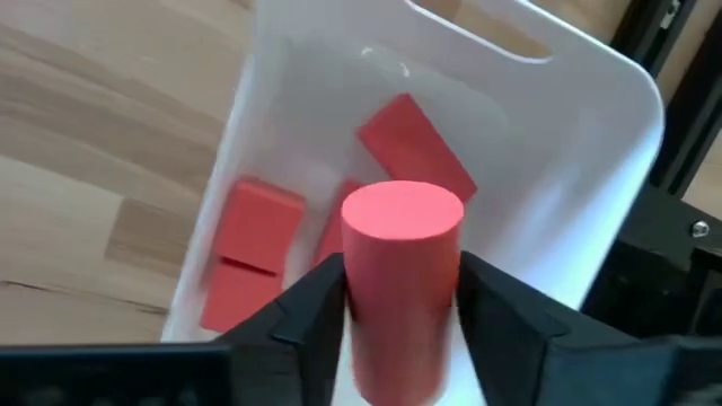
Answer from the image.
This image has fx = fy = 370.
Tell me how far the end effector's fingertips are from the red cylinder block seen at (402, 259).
0.031 metres

